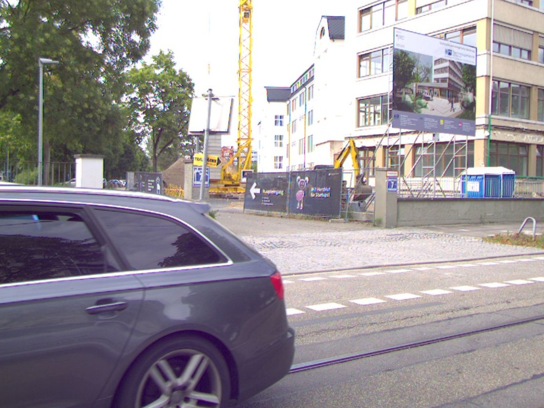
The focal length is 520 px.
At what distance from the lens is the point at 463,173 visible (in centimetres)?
2198

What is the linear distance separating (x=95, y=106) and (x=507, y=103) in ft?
106

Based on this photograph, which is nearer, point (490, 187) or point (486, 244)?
point (486, 244)

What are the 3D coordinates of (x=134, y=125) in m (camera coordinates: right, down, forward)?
(-11.21, -6.10, 40.77)

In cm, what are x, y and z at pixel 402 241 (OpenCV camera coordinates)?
(340, 93, 1439)

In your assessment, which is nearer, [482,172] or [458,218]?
[458,218]

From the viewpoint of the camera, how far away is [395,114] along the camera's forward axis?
765 inches

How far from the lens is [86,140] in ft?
65.1

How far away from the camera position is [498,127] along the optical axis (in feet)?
128

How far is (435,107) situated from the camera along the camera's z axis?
822 inches

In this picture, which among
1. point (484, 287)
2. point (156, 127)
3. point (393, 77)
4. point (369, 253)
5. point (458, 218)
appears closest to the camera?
point (484, 287)

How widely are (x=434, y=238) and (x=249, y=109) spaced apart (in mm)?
29302

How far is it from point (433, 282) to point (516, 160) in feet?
147

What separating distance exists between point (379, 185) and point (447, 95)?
555 centimetres

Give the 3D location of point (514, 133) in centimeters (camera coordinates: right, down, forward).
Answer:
(1737, -500, 4024)

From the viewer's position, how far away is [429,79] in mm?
20577

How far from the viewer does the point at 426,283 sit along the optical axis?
324 inches

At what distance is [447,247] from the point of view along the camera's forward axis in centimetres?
1374

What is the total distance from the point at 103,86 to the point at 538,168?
3892 centimetres

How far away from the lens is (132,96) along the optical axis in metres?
42.9

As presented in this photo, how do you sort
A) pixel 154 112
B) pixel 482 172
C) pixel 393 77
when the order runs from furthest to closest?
1. pixel 154 112
2. pixel 482 172
3. pixel 393 77

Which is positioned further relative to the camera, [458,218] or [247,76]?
[247,76]

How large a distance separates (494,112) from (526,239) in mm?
25010
